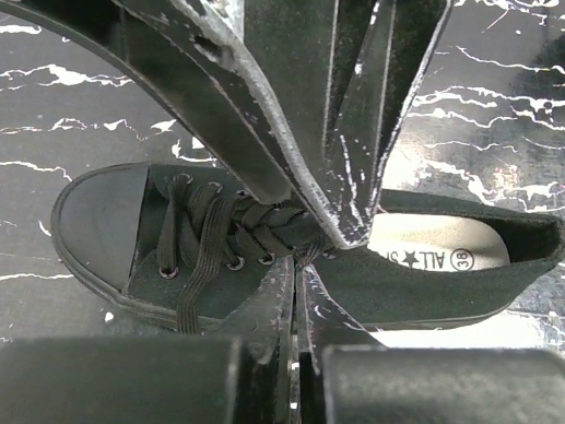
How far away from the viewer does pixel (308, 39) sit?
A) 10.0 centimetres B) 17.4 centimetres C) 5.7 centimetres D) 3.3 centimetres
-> A) 10.0 centimetres
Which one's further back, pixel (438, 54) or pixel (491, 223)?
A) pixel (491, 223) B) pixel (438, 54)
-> B) pixel (438, 54)
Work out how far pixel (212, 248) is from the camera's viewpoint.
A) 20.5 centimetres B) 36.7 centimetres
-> A) 20.5 centimetres
